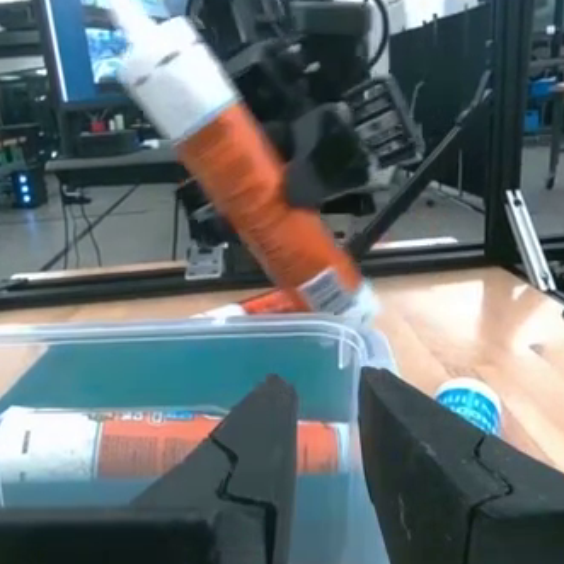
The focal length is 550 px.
<question>How much approach distance remains between the fingertips and the orange label @ <147, 459>? Roughly is fine. Don't use digits.</question>
<answer>three inches</answer>
<question>camera image wise should i go up or down to be aiming at the orange label @ <147, 459></question>
<answer>down</answer>
<question>Does the end effector need a leftward or rightward shift to align with the orange label @ <147, 459>?</question>
<answer>left</answer>
